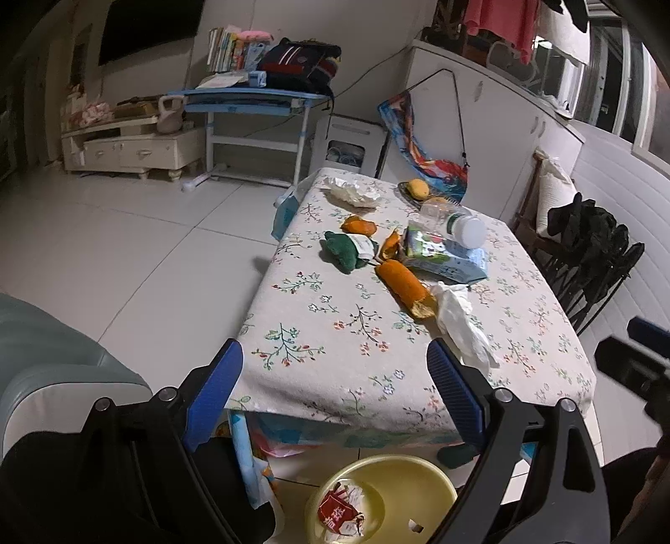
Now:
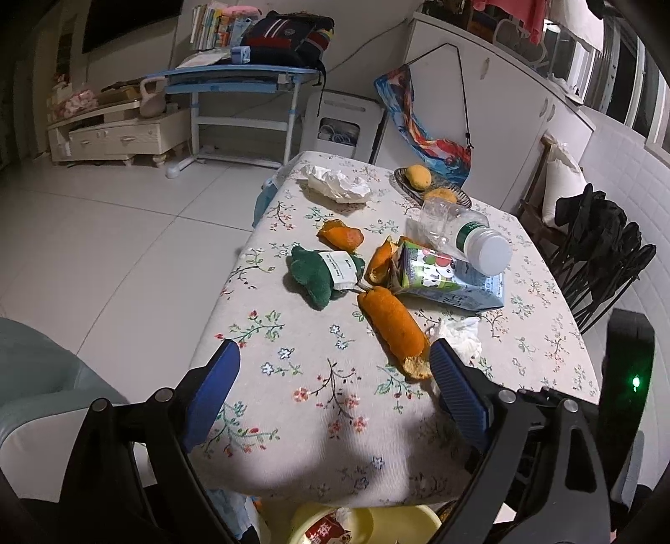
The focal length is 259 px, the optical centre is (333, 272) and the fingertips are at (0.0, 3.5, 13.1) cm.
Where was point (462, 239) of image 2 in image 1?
[450, 226]
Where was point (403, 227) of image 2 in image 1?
[406, 224]
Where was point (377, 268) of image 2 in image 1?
[388, 249]
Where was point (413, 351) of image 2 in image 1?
[418, 297]
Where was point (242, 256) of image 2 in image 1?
[286, 238]
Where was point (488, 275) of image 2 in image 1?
[471, 249]
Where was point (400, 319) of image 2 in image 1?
[407, 277]
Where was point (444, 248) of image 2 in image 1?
[437, 232]
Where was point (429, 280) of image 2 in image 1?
[427, 251]
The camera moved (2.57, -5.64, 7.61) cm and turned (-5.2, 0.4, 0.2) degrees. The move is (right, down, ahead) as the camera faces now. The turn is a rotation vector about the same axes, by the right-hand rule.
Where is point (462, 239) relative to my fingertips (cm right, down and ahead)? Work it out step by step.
In image 1: (450, 226)
Lens distortion: too large to triangulate
Depth by eye ≈ 21.6 cm
Right of the camera ≈ 11.8 cm
Down from the camera ≈ -2.9 cm
From the fingertips = (right, down, depth) − fingertips = (11.8, -2.9, 21.6) − (0.0, 3.5, 13.1) = (11.8, -6.4, 8.5) cm
Between the fingers? no
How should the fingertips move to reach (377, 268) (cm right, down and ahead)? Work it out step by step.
In image 1: (388, 249)
Lens distortion: small
With the camera's turn undone = (388, 249) rotated by (5.2, -0.4, -0.2) degrees = (387, 225)
Disparity in y = 225 − 268 = -43 px
Pixels from centre = 225 − 272 = -47 px
Depth = (focal length × move down − pixels from centre × move ahead) / disparity = (259 × (-5.64) − (-47) × 7.61) / (-43) = (-1460.76 − (-357.67)) / (-43) = -1103.09 / (-43) = 25.7 cm
Right of the camera = (x − centre x) × depth / focal length = (377 − 333) × 25.7 / 259 = 4.4 cm
Down from the camera = (y − centre y) × depth / focal length = (268 − 272) × 25.7 / 259 = -0.4 cm
From the fingertips = (right, down, depth) − fingertips = (4.4, -0.4, 25.7) − (0.0, 3.5, 13.1) = (4.4, -3.9, 12.6) cm
Between the fingers? no
